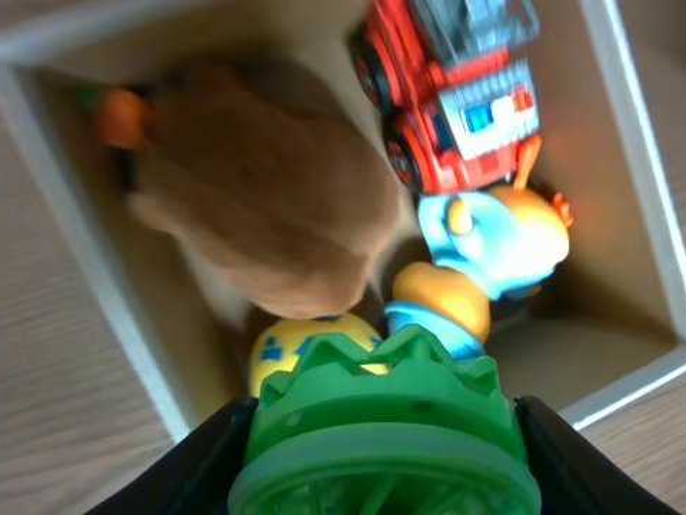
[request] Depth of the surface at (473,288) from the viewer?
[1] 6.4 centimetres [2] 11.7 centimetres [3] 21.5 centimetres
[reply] 3
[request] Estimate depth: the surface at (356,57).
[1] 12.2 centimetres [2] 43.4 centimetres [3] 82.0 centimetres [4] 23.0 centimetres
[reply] 4
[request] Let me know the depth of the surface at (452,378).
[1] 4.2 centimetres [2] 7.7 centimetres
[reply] 2
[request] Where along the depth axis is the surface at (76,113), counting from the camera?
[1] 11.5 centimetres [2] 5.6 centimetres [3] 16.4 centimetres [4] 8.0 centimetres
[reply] 3
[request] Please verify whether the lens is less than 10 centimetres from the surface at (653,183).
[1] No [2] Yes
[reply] 1
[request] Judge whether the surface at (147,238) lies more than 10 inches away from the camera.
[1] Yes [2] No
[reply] 2
